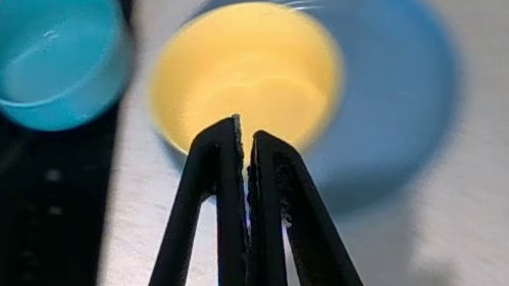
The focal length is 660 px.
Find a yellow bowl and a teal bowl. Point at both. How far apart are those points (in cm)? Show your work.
Yellow bowl: pixel (251, 64), depth ≈ 45.3 cm
Teal bowl: pixel (47, 49), depth ≈ 49.5 cm
Difference in the image plane ≈ 15.0 cm
Depth difference = 49.5 - 45.3 = 4.2 cm
Total distance = √(difference in the image plane² + depth difference²) = √(15.0² + 4.2²) = 15.6 cm
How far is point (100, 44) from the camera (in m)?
0.480
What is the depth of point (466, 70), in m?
0.427
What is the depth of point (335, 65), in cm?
40.2
